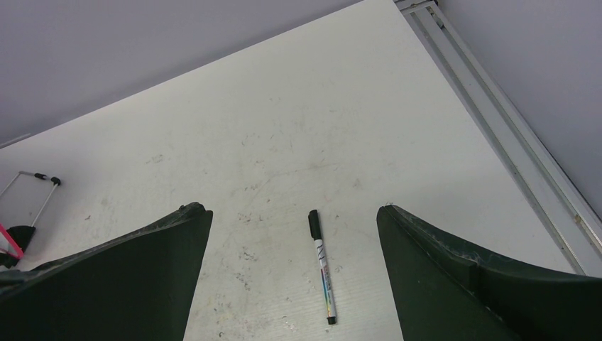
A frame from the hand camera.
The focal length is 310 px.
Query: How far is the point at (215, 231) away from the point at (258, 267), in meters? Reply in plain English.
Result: The vector from the point at (215, 231) to the point at (258, 267) has a length of 0.092 meters.
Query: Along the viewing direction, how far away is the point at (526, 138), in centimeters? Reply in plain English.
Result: The camera is separated from the point at (526, 138) by 41.3 centimeters.
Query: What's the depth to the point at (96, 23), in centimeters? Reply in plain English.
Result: Relative to the camera, the point at (96, 23) sits at a depth of 55.7 centimeters.
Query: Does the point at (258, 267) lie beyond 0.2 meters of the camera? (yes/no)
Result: Yes.
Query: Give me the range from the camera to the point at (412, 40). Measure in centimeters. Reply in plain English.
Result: From the lens, the point at (412, 40) is about 52.6 centimeters away.
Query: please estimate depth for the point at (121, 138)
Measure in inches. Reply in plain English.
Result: In camera coordinates, the point at (121, 138) has a depth of 24.6 inches.
